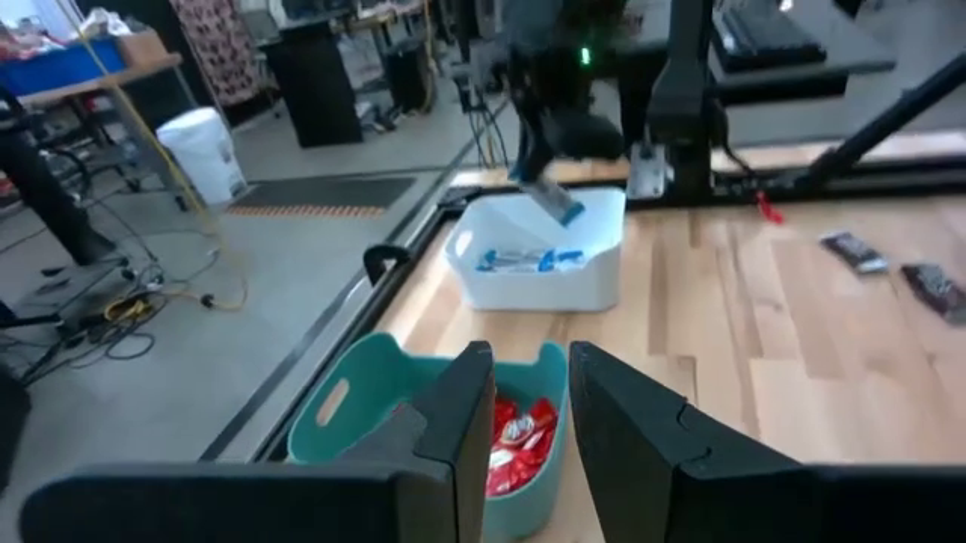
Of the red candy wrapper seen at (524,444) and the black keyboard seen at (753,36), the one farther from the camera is the black keyboard.
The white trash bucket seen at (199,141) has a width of 0.40 m.
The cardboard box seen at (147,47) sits 3.52 m from the camera.
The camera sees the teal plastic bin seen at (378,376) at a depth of 0.46 m.
